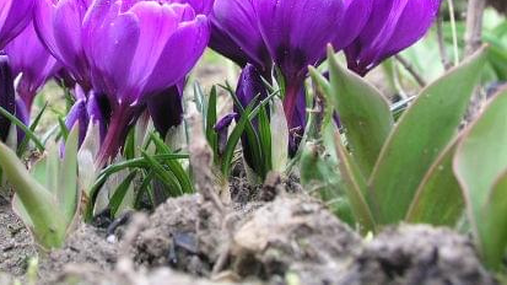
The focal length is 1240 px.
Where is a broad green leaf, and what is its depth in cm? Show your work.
Pixel: (420, 140)
Endpoints: (375, 216), (480, 50)
Size in pixels = sqrt((480 - 375)^2 + (216 - 50)^2) = 196 px
Physical size: about 5.9 cm
Distance from the camera = focal length * physical size / size in pixels = 1240 * 5.9 / 196 = 37.3 cm
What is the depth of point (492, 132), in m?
0.358
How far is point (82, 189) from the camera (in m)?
0.412
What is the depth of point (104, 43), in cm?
40.6
